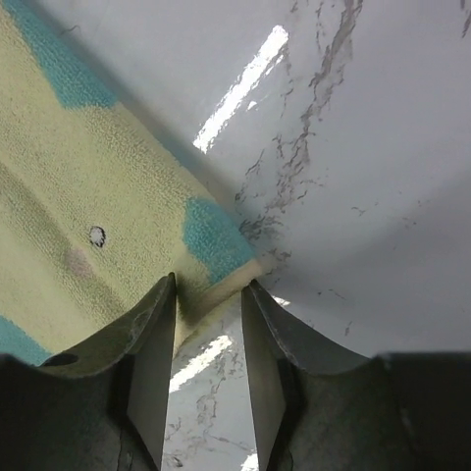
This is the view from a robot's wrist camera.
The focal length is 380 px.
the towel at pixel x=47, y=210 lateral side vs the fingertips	Left
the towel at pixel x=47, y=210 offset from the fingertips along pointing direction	0.045 metres
